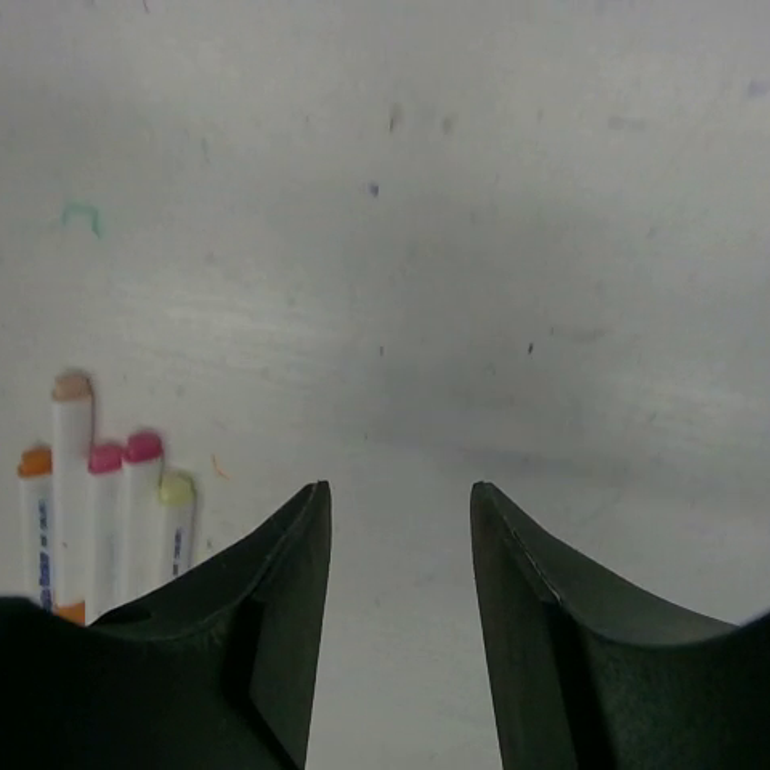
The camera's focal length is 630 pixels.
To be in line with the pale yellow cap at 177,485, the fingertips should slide 80 mm to the left.
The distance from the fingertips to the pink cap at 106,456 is 129 mm.
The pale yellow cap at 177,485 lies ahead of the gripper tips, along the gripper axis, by 36 mm.
